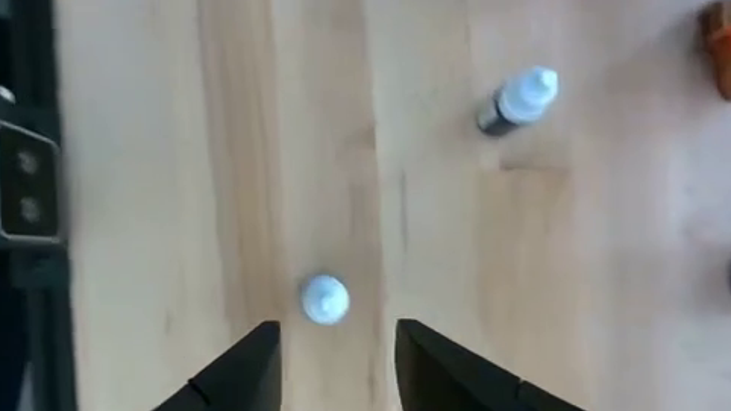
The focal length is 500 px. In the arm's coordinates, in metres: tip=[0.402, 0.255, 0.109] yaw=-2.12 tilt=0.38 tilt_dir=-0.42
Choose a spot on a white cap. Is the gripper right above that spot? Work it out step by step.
White cap: at (322, 301)
Going straight down, the gripper lands at: (339, 311)
Offset right in the image ≈ -0.006 m
Offset up in the image ≈ 0.004 m
Image right, in the arm's axes = (cos(yaw), sin(yaw)) = (cos(-2.12), sin(-2.12)) = (-0.522, -0.853)
Image up, in the arm's axes = (-sin(yaw), cos(yaw)) = (0.853, -0.522)
Move = offset right × image right + offset up × image up = -0.006 × (-0.522, -0.853) + 0.004 × (0.853, -0.522) = (0.007, 0.003) m
New position = tip + move = (0.402, 0.255) + (0.007, 0.003) = (0.409, 0.258) m
Distance to move = √(0.007² + 0.003²) = 0.008 m
Lined up (within 0.02 m)? 0.008 < 0.02, so yes
